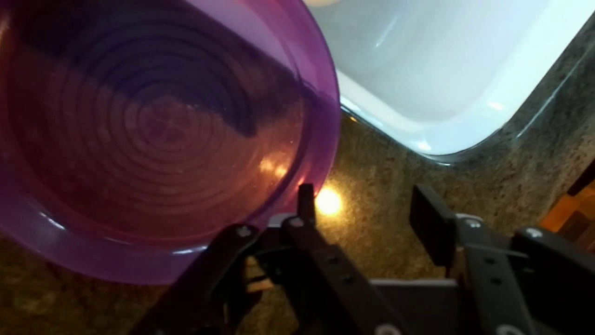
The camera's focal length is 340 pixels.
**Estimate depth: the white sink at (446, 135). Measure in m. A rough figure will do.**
0.24 m

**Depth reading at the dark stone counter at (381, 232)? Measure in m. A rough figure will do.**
0.24 m

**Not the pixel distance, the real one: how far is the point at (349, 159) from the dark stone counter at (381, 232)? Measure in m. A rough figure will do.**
0.06 m

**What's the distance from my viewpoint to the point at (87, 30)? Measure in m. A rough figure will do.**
0.16 m

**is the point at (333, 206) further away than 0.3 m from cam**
nope

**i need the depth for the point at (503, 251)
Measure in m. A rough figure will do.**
0.11 m

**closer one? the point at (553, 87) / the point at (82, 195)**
the point at (82, 195)

